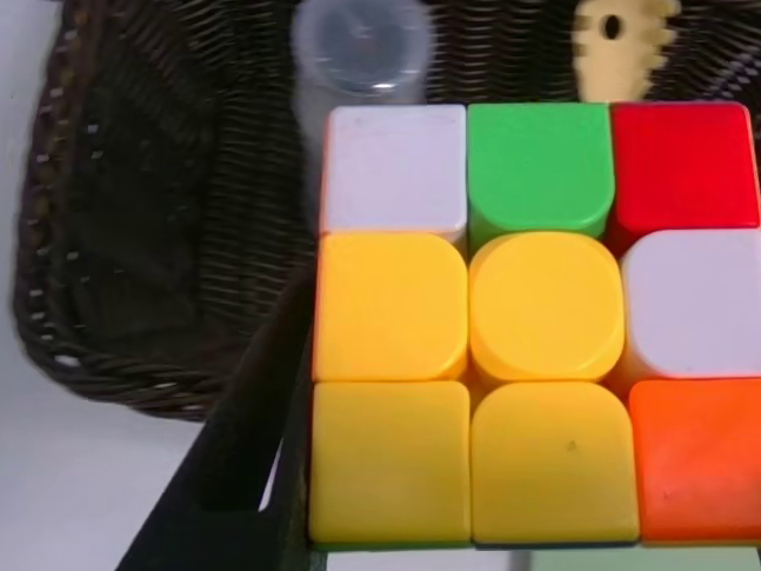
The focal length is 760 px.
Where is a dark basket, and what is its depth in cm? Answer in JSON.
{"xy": [164, 239], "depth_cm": 32.3}
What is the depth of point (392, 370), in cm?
9.7
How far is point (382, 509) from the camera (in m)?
0.09
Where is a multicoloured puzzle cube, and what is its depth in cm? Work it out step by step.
Position in the image: (551, 400)
Edges: (549, 103), (554, 544)
Apparent size = √((554 − 549)² + (544 − 103)²) = 441 px
True size ≈ 5.9 cm
Depth = focal length × true size / apparent size = 760 × 5.9 / 441 = 10.2 cm
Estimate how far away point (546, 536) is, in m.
0.09
